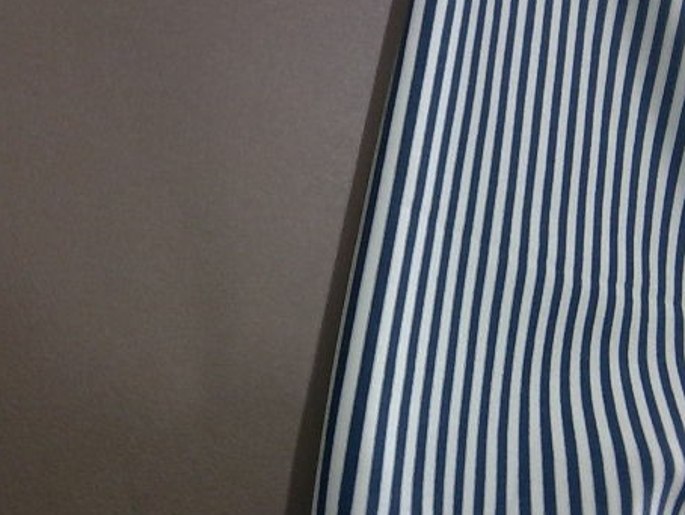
What's the distance to the surface at (74,101) from the camera position?
Answer: Somewhere near 0.159 metres.
How far from the surface at (74,101) is the surface at (495,185)?
Answer: That's roughly 0.114 metres.
Guess how far the surface at (596,227) is from the lens.
Answer: It's about 0.213 metres away.
Estimate the distance between the camera and the surface at (270,302).
Answer: Looks like 0.170 metres.
How far away does the surface at (21,434) sit from the point where this was shot?
Answer: The camera is 0.143 metres from the surface at (21,434).
Depth difference? the surface at (495,185) vs. the surface at (328,511).
Answer: Close to 0.039 metres.
